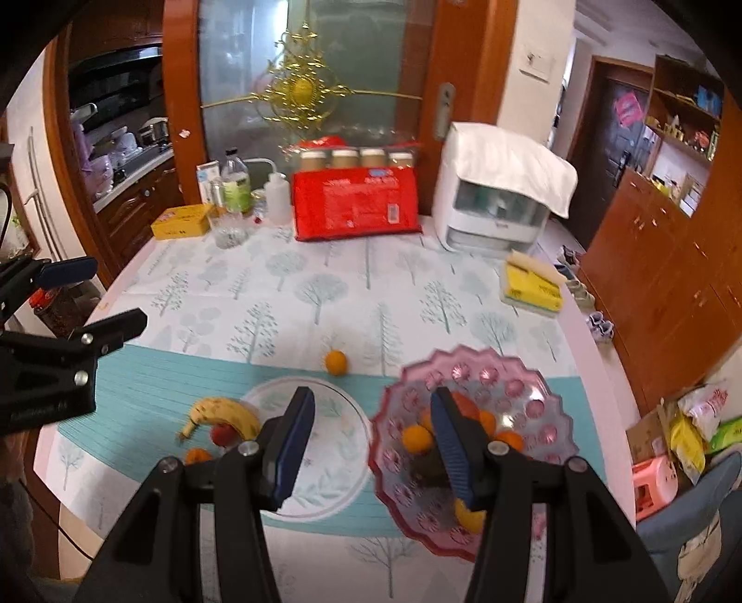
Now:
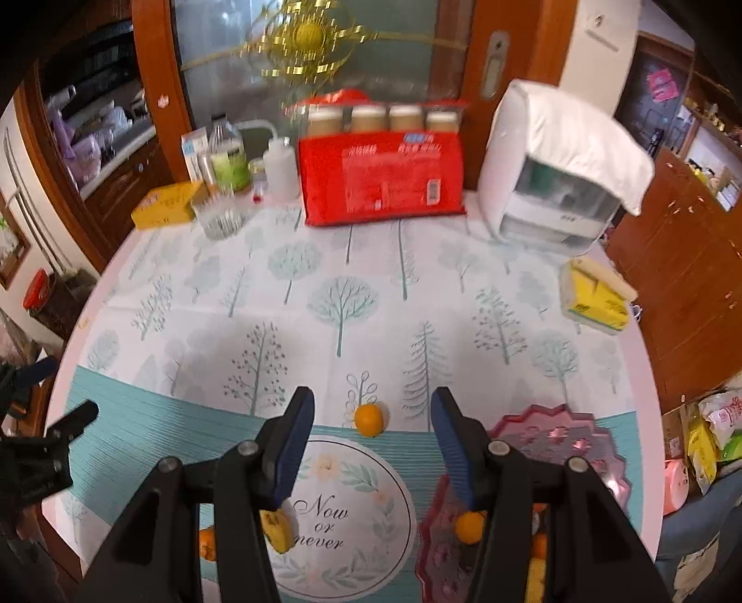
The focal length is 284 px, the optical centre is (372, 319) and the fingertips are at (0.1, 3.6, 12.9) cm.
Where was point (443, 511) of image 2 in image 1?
[391, 421]
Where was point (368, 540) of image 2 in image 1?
[333, 460]
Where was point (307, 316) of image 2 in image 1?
[294, 298]
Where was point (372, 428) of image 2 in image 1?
[338, 368]
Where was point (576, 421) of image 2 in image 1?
[502, 363]
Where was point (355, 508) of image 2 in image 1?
[323, 431]
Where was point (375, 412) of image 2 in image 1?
[340, 357]
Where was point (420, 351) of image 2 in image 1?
[378, 322]
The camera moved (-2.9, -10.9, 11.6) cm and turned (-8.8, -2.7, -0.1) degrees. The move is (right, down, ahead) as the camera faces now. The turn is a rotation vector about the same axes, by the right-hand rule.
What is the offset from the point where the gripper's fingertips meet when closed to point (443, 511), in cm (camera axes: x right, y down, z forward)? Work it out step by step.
In image 1: (391, 421)
Lens distortion: too large to triangulate
Estimated depth ≈ 20.4 cm
Right of the camera ≈ 6.3 cm
Down from the camera ≈ 17.1 cm
Offset = (right, down, depth) - fingertips = (6.3, 17.1, 20.4) - (0.1, 3.6, 12.9) = (6.2, 13.5, 7.5) cm
Is that point where the fingertips would close? no
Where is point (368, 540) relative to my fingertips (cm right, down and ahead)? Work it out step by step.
In image 1: (333, 460)
Lens distortion: too large to triangulate
Estimated depth ≈ 23.2 cm
Right of the camera ≈ -0.4 cm
Down from the camera ≈ 23.3 cm
Offset = (right, down, depth) - fingertips = (-0.4, 23.3, 23.2) - (0.1, 3.6, 12.9) = (-0.5, 19.7, 10.3) cm
Is that point where the fingertips would close? no
